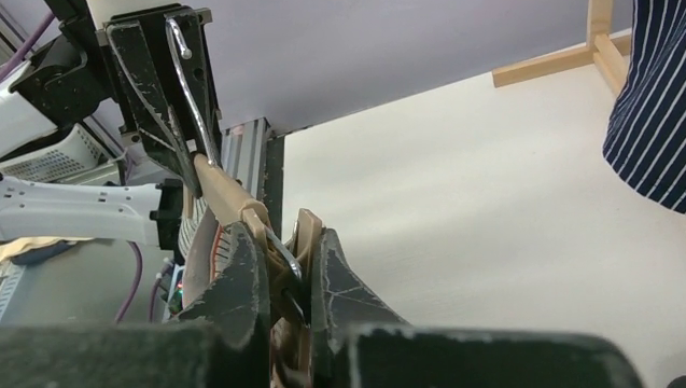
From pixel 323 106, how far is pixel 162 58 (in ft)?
1.813

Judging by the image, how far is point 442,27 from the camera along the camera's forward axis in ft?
2.422

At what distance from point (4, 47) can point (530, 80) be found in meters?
0.799

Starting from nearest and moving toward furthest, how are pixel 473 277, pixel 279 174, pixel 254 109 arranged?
pixel 473 277 → pixel 279 174 → pixel 254 109

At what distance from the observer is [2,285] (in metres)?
0.789

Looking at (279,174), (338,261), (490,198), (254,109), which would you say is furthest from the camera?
(254,109)

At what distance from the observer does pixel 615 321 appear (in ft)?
1.480

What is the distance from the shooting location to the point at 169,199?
53.7cm

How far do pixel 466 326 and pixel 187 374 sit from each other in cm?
49.1

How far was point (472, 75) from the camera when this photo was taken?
809 millimetres

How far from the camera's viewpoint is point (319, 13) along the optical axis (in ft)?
2.322

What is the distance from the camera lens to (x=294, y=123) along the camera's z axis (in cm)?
86.5

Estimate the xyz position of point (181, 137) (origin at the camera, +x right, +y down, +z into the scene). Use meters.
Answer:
(-0.105, -0.037, 0.294)

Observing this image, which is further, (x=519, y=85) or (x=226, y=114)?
(x=226, y=114)

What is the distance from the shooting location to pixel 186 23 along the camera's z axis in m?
0.297

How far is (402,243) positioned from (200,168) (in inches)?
13.74

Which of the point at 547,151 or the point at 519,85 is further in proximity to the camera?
the point at 519,85

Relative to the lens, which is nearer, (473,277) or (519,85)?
(473,277)

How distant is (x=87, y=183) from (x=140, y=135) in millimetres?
646

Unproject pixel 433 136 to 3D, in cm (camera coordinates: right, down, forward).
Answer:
(12.7, -8.2, 67.6)

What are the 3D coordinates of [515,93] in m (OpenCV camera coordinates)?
(0.242, -0.143, 0.679)

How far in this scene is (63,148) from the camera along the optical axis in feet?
2.760

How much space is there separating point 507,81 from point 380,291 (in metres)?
0.368
